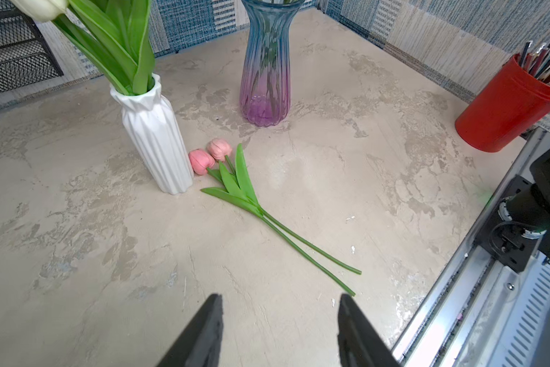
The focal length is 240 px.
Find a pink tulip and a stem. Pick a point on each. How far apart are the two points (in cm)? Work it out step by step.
Pink tulip: at (201, 159), depth ≈ 39.8 cm
Stem: at (263, 211), depth ≈ 38.7 cm
Gap across the image ≈ 12.9 cm
Depth gap = 39.8 - 38.7 = 1.1 cm
Straight-line distance = √(gap across the image² + depth gap²) = √(12.9² + 1.1²) = 12.9 cm
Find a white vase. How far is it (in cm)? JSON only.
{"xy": [148, 118], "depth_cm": 27.6}
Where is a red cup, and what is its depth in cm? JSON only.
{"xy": [517, 99], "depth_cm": 44.2}
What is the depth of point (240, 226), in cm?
37.7
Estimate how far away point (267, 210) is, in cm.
39.7
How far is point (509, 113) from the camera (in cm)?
45.9
